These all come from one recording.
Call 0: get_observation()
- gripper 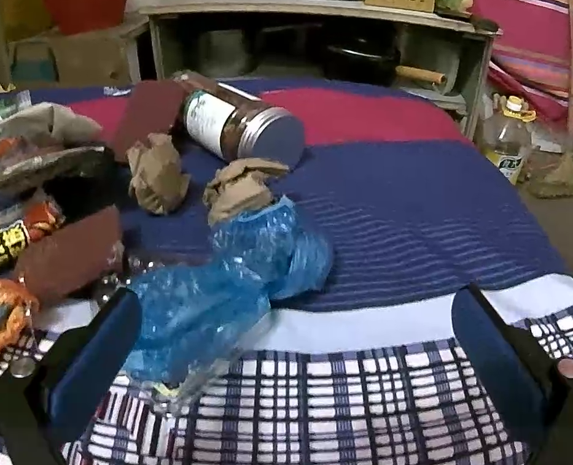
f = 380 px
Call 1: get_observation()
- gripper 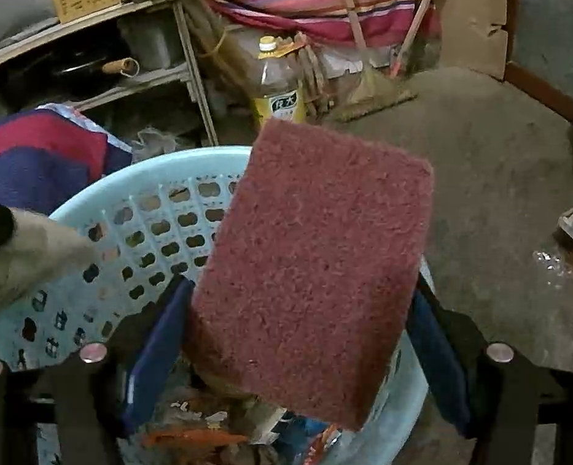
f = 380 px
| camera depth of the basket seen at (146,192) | 0.266 m |
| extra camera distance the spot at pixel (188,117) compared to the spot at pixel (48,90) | 0.215 m |
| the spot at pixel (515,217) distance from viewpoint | 0.830 m |
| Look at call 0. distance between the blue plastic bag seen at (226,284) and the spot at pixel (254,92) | 0.282 m |
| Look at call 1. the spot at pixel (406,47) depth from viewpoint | 1.255 m |
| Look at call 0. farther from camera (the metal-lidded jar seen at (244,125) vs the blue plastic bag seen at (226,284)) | the metal-lidded jar |
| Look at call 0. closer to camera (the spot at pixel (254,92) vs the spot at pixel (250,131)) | the spot at pixel (250,131) |
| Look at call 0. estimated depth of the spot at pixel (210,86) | 0.305 m |
